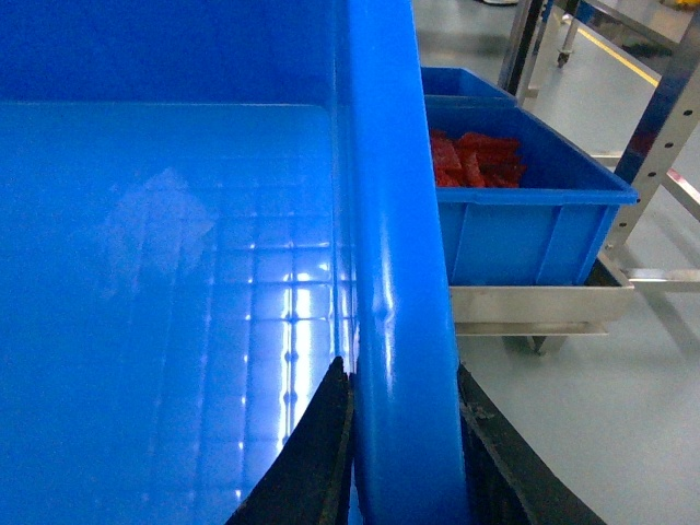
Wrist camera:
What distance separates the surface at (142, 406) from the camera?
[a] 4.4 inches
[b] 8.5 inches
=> b
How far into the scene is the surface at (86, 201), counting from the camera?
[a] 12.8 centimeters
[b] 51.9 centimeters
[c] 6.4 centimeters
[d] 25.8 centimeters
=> d
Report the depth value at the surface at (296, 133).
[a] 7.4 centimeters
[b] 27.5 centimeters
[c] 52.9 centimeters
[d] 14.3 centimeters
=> b
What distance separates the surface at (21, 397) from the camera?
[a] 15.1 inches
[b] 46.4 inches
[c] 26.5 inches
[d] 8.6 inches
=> d
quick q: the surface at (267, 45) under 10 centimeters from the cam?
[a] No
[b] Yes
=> a
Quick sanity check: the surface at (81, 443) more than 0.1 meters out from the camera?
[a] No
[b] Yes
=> b
